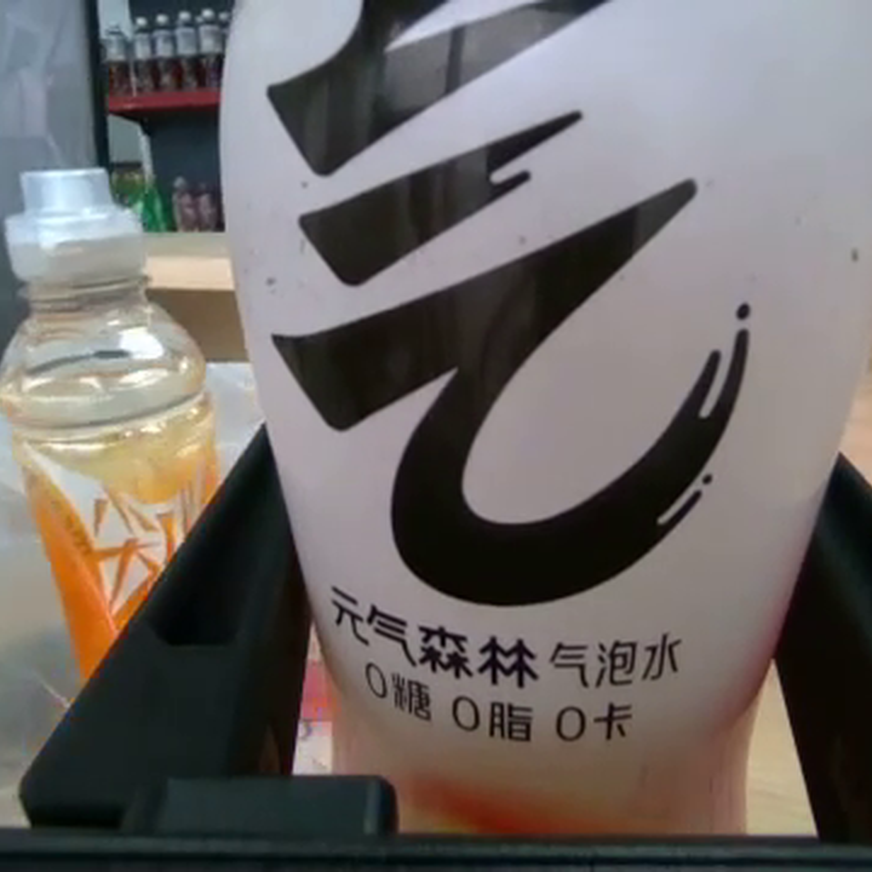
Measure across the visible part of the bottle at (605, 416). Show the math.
Physical size ~ 5.7 cm
Edge pixels: (267, 416), (846, 416)
Apparent size = 846 - 267 = 579 px
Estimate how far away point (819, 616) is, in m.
0.088
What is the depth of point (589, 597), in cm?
7.3
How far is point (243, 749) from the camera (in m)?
0.072
